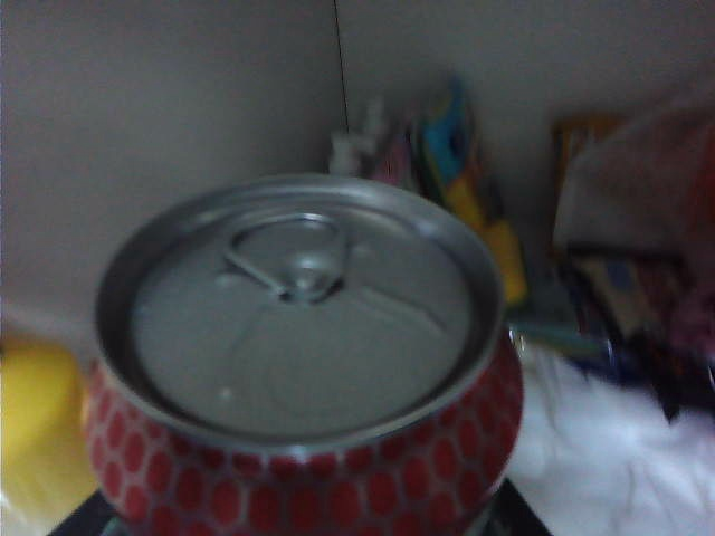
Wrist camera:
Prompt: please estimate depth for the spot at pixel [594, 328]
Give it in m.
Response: 0.391 m.

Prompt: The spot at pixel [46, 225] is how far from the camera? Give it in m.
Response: 0.228 m.

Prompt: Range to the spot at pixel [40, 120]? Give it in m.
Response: 0.222 m.

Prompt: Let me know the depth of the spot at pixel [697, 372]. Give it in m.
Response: 0.373 m.

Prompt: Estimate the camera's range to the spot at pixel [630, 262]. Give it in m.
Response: 0.493 m.

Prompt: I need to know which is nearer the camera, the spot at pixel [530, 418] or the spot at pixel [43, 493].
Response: The spot at pixel [43, 493].

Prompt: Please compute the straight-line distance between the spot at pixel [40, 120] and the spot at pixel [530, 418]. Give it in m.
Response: 0.338 m.

